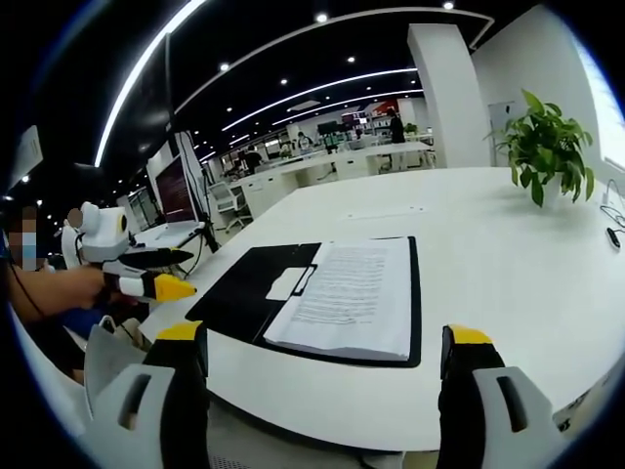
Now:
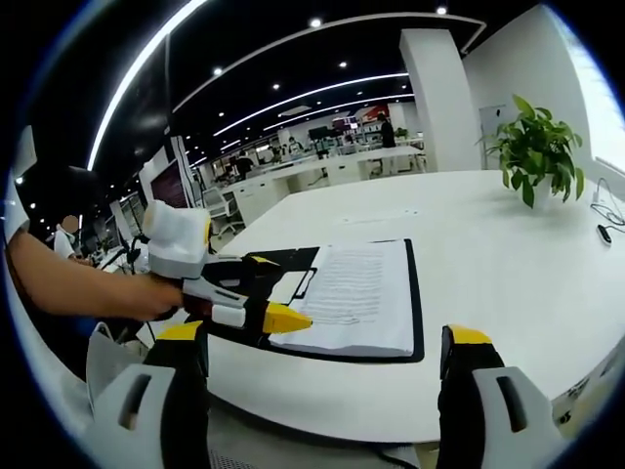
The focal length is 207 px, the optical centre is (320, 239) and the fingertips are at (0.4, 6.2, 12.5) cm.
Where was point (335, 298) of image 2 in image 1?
[333, 296]
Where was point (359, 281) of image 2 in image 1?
[359, 280]
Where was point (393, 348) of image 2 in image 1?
[389, 352]
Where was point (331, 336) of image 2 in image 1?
[326, 336]
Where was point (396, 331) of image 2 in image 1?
[393, 334]
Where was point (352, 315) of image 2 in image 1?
[348, 314]
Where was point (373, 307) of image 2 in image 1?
[371, 307]
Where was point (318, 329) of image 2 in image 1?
[314, 328]
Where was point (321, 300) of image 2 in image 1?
[319, 298]
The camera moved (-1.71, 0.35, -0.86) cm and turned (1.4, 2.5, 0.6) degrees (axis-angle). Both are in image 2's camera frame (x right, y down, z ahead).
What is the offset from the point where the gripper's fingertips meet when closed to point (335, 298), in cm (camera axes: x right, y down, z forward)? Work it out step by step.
In image 1: (333, 296)
Lens distortion: small
With the camera's turn undone = (333, 296) rotated by (-1.4, -2.5, -0.6) degrees = (325, 301)
Shift in x = 325 − 335 = -10 px
Pixels from centre = 325 − 320 = 5 px
Depth = (focal length × move right − pixels from centre × move ahead) / shift = (207 × (-1.71) − 5 × (-0.86)) / (-10) = (-353.97 − (-4.3)) / (-10) = -349.67 / (-10) = 35.0 cm
Right of the camera ≈ 2.6 cm
Down from the camera ≈ 10.3 cm
From the fingertips = (right, down, depth) − fingertips = (2.6, 10.3, 35.0) − (0.4, 6.2, 12.5) = (2.2, 4.1, 22.5) cm
Between the fingers? no
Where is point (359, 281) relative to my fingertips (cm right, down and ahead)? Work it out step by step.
In image 1: (359, 280)
Lens distortion: small
With the camera's turn undone = (359, 280) rotated by (-1.4, -2.5, -0.6) degrees = (350, 285)
Shift in x = 350 − 359 = -9 px, too small to triangulate
Depth by eye ≈ 37.1 cm
Right of the camera ≈ 7.3 cm
Down from the camera ≈ 7.9 cm
From the fingertips = (right, down, depth) − fingertips = (7.3, 7.9, 37.1) − (0.4, 6.2, 12.5) = (6.9, 1.7, 24.6) cm
Between the fingers? no
